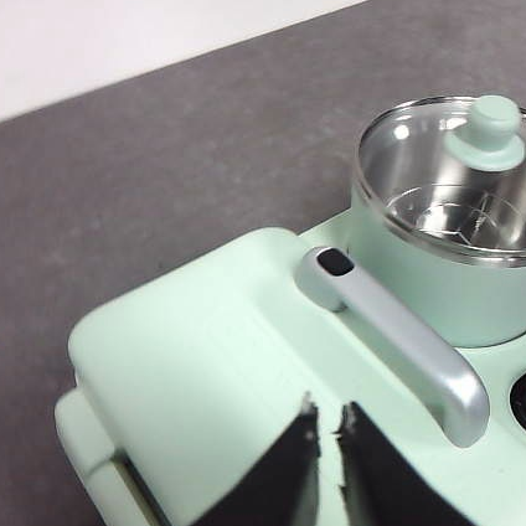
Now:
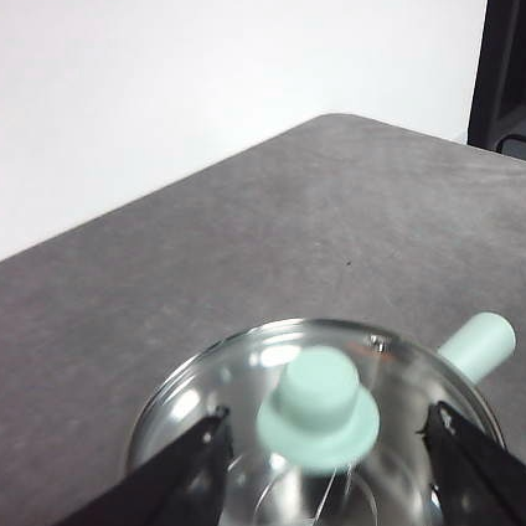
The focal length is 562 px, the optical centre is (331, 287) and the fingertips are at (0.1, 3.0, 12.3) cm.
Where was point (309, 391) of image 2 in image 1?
[487, 115]
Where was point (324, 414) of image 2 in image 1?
[493, 131]
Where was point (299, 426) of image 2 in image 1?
[472, 143]
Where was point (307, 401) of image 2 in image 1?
[484, 120]
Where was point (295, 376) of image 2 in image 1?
[480, 106]
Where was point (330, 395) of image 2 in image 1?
[500, 120]
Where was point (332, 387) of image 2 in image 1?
[502, 116]
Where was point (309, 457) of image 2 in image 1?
[476, 162]
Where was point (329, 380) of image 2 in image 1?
[501, 111]
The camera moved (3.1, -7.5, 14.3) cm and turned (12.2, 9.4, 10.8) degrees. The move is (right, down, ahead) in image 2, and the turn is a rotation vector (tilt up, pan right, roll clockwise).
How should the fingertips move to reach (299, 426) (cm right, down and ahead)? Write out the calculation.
In image 1: (472, 143)
Lens distortion: small
With the camera's turn undone = (472, 143) rotated by (-12.2, -9.4, -10.8) degrees = (358, 253)
Disparity in y = 253 − 426 = -173 px
Pixels from centre = 253 − 287 = -34 px
Depth = (focal length × move down − pixels from centre × move ahead) / disparity = (562 × (-7.5) − (-34) × 14.3) / (-173) = (-4215 − (-486.2)) / (-173) = -3728.8 / (-173) = 21.6 cm
Right of the camera = (x − centre x) × depth / focal length = (299 − 331) × 21.6 / 562 = -1.2 cm
Down from the camera = (y − centre y) × depth / focal length = (426 − 287) × 21.6 / 562 = 5.3 cm
From the fingertips = (right, down, depth) − fingertips = (-1.2, 5.3, 21.6) − (0.1, 3.0, 12.3) = (-1.3, 2.3, 9.3) cm
Between the fingers? no
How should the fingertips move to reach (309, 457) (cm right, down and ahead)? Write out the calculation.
In image 1: (476, 162)
Lens distortion: small
With the camera's turn undone = (476, 162) rotated by (-12.2, -9.4, -10.8) degrees = (365, 270)
Disparity in y = 270 − 457 = -187 px
Pixels from centre = 270 − 287 = -17 px
Depth = (focal length × move down − pixels from centre × move ahead) / disparity = (562 × (-7.5) − (-17) × 14.3) / (-187) = (-4215 − (-243.1)) / (-187) = -3971.9 / (-187) = 21.2 cm
Right of the camera = (x − centre x) × depth / focal length = (309 − 331) × 21.2 / 562 = -0.8 cm
Down from the camera = (y − centre y) × depth / focal length = (457 − 287) × 21.2 / 562 = 6.4 cm
From the fingertips = (right, down, depth) − fingertips = (-0.8, 6.4, 21.2) − (0.1, 3.0, 12.3) = (-0.9, 3.4, 8.9) cm
Between the fingers? no
